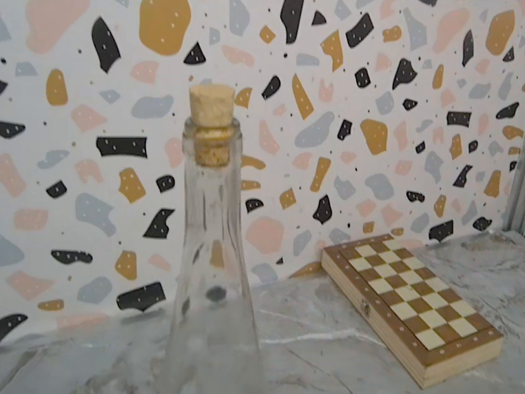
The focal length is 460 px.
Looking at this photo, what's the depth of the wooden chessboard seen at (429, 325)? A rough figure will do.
approximately 56 centimeters
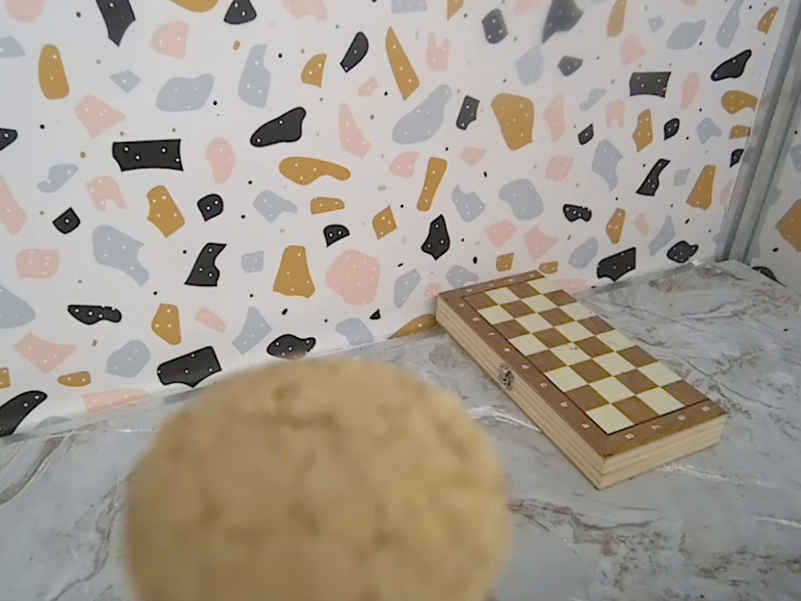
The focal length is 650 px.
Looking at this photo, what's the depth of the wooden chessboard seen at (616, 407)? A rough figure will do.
approximately 51 centimeters
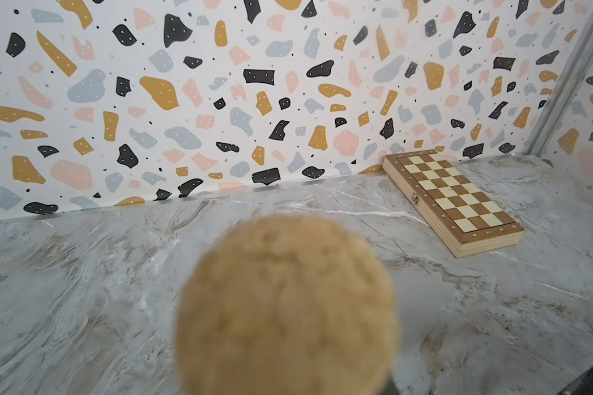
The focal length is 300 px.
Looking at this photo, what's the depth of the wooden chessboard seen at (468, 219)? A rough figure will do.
approximately 50 centimeters
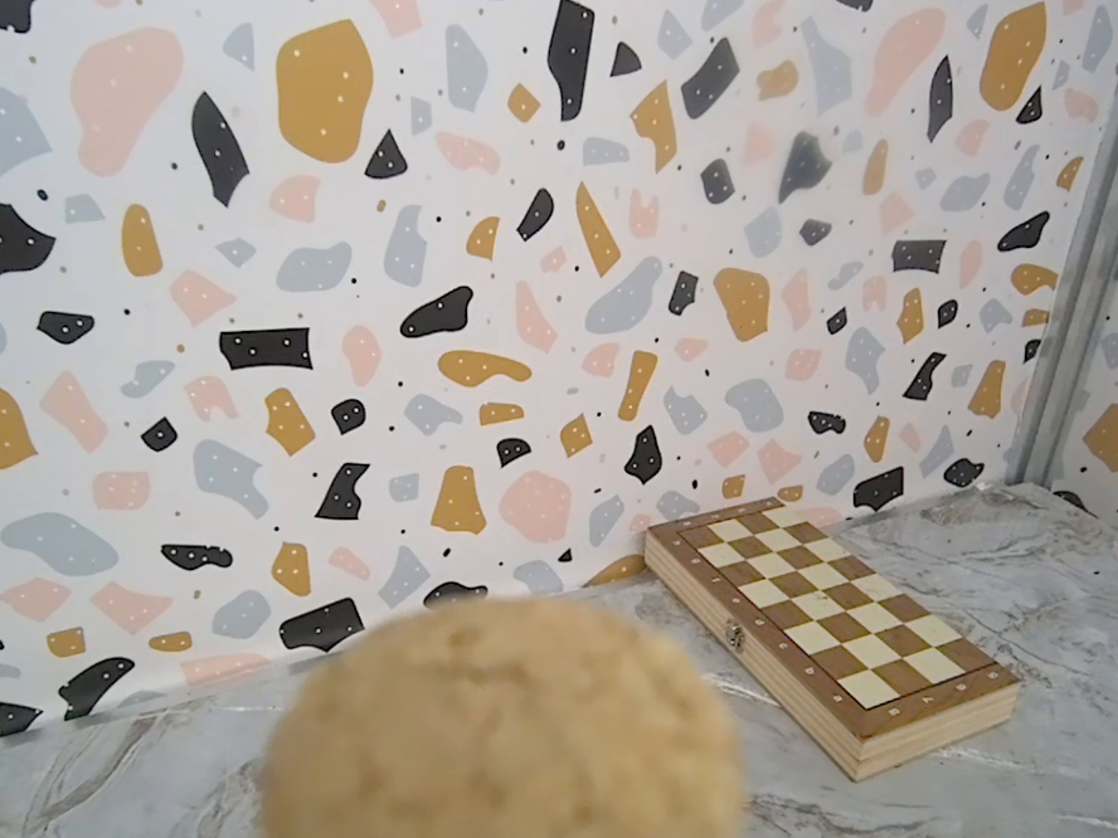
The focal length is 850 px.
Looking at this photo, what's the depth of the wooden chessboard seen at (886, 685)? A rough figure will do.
approximately 51 centimeters
